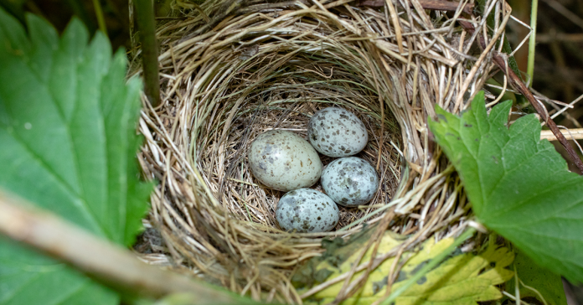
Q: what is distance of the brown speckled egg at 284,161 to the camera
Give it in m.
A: 0.127
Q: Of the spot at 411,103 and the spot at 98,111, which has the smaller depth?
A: spot at 98,111
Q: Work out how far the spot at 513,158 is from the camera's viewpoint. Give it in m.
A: 0.091
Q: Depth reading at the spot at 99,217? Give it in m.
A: 0.072
